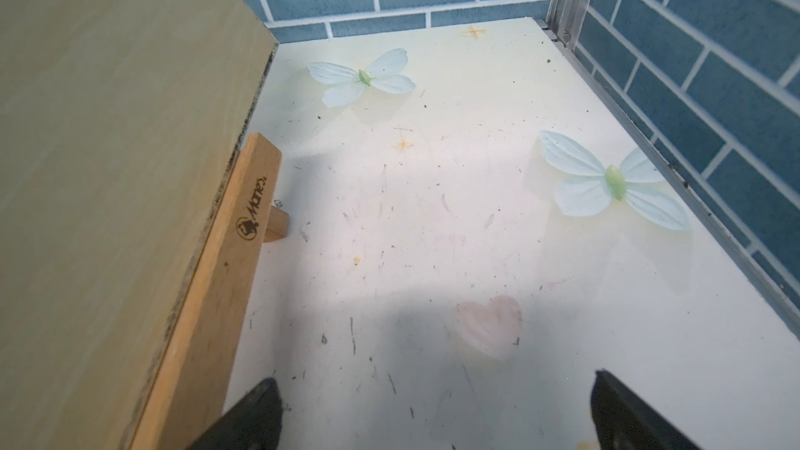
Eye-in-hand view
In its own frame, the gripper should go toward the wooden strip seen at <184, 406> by 0.080 meters to the left and 0.011 meters down.
